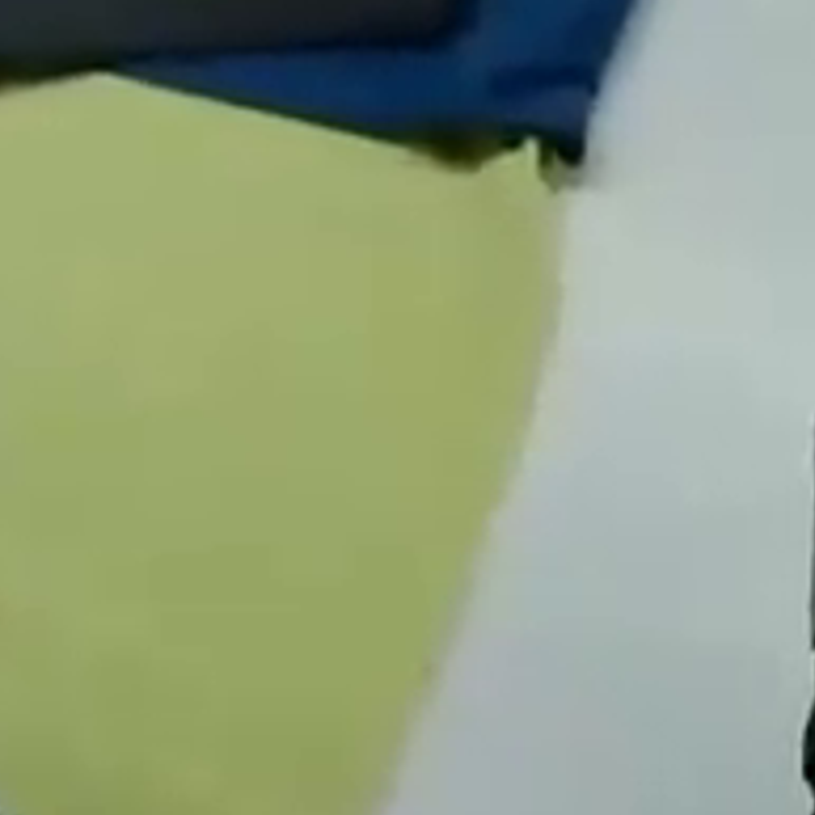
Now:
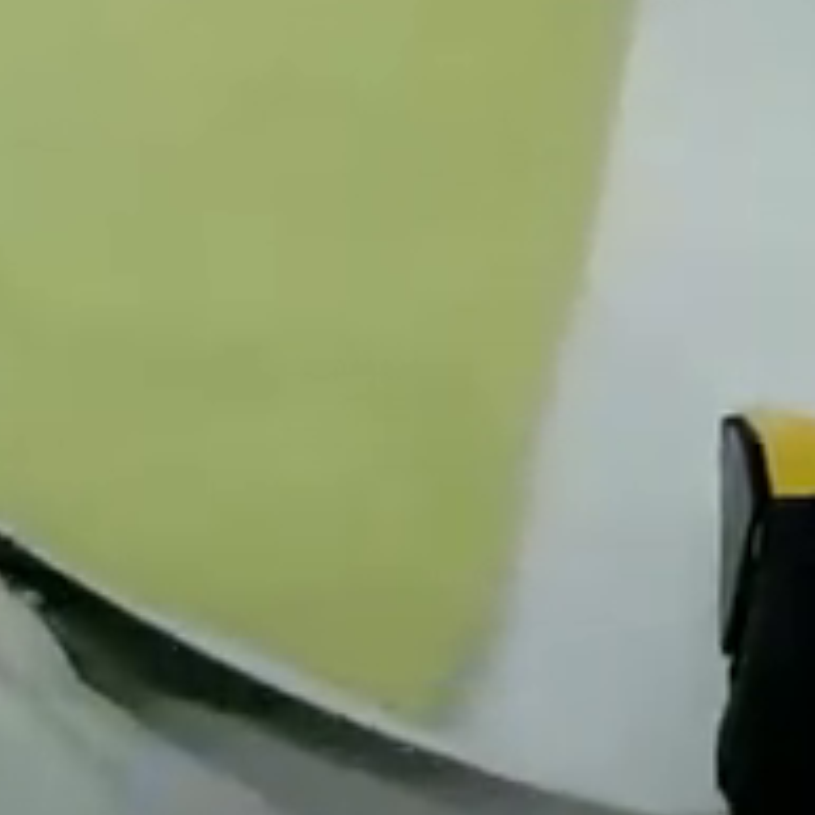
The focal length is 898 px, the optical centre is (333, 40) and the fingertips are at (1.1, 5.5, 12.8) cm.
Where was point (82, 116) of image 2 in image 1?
[26, 426]
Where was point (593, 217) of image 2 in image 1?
[454, 632]
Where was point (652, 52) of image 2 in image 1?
[532, 494]
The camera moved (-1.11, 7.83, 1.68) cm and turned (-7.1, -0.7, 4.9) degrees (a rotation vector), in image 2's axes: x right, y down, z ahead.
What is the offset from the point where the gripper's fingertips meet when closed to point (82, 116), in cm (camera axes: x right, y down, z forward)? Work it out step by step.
Match in image 1: (26, 426)
Lens distortion: too large to triangulate
Estimated depth ≈ 27.0 cm
Right of the camera ≈ -7.8 cm
Down from the camera ≈ 2.4 cm
Offset = (right, down, depth) − fingertips = (-7.8, 2.4, 27.0) − (1.1, 5.5, 12.8) = (-8.9, -3.1, 14.2) cm
Would the fingertips close on that exact spot? no
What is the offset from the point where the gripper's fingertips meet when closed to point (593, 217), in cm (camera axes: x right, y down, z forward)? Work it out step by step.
Match in image 1: (454, 632)
Lens distortion: too large to triangulate
Estimated depth ≈ 17.5 cm
Right of the camera ≈ 5.3 cm
Down from the camera ≈ 3.6 cm
Offset = (right, down, depth) − fingertips = (5.3, 3.6, 17.5) − (1.1, 5.5, 12.8) = (4.2, -1.9, 4.7) cm
Would the fingertips close on that exact spot? no
